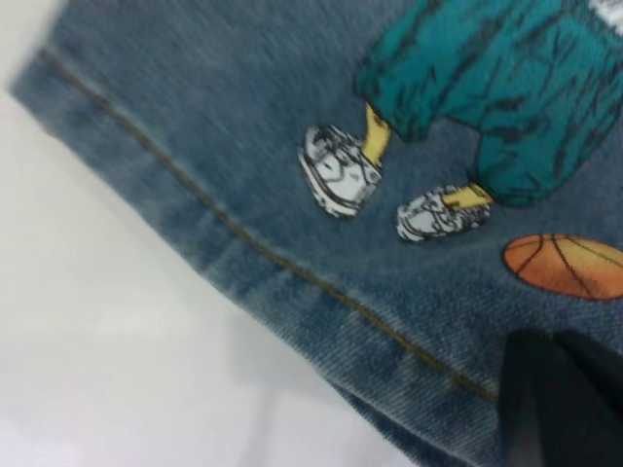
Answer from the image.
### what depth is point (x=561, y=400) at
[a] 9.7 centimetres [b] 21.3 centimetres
a

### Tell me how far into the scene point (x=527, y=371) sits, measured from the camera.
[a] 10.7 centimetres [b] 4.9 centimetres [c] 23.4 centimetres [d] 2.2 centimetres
a

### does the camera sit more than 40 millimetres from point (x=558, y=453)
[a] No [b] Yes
b

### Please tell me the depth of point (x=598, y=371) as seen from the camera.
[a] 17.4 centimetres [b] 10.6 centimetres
b

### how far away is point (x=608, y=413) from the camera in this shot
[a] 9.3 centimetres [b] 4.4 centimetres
a

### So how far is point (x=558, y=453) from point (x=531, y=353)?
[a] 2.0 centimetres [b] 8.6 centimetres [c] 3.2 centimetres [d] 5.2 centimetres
c

